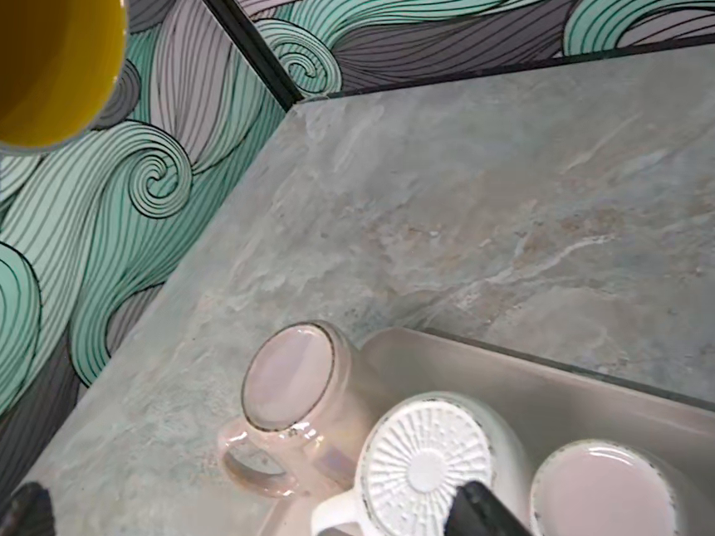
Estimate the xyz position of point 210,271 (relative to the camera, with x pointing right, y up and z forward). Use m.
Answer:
(-0.196, -0.004, 0.725)

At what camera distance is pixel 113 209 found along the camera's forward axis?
75.4 cm

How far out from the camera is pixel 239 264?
0.70 m

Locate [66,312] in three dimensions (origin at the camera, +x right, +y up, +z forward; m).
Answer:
(-0.402, -0.060, 0.727)

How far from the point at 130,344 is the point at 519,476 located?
22.25 inches

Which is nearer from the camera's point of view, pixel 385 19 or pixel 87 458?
pixel 87 458

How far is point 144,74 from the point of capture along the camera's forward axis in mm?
758

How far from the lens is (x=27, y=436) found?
2.333 feet

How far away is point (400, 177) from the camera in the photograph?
634mm

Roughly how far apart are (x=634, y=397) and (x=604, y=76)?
310mm

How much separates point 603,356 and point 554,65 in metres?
0.35

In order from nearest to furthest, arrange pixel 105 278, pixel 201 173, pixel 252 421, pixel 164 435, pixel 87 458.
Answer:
pixel 252 421
pixel 164 435
pixel 87 458
pixel 105 278
pixel 201 173

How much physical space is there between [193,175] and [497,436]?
657mm

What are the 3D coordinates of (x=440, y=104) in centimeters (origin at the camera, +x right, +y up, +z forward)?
(9.2, 18.3, 67.7)

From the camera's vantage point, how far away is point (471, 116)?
63.1cm

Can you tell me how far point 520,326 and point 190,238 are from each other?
559 millimetres

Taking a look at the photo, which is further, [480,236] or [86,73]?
[480,236]

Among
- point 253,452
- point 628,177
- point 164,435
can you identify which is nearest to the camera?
point 253,452

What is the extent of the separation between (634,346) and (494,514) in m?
0.34

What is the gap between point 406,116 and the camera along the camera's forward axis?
69.8cm

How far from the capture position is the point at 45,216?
2.252 ft

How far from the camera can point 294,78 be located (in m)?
0.90

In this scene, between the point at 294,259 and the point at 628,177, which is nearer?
the point at 628,177
